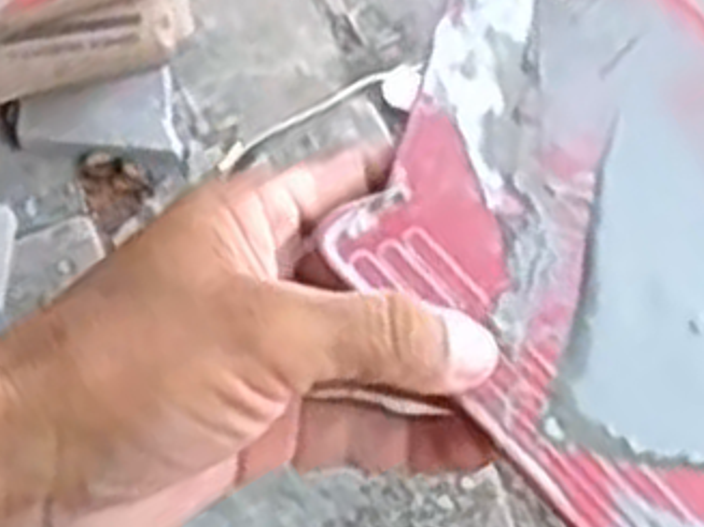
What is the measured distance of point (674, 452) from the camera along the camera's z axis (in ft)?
1.405

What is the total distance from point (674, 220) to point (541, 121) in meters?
0.046

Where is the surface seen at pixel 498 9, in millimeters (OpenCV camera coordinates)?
(41, -71, 453)

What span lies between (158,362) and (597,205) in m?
0.137

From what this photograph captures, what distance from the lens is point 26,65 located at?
2430 mm

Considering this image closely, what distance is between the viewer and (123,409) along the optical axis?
0.377 metres

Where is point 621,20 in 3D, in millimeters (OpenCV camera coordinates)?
(77, -70, 463)

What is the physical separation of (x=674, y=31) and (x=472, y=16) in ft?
0.202

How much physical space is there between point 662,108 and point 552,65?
0.034 meters

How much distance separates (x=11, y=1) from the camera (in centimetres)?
227.7

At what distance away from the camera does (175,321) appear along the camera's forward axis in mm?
378

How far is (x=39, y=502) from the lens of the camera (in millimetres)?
379

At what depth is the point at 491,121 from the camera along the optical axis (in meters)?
0.441

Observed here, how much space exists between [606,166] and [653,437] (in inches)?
3.00

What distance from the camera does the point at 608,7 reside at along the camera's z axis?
0.464 meters

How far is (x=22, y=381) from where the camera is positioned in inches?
14.78

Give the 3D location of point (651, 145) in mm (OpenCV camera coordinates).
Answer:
(84, -33, 453)

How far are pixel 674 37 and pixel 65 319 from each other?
0.199m
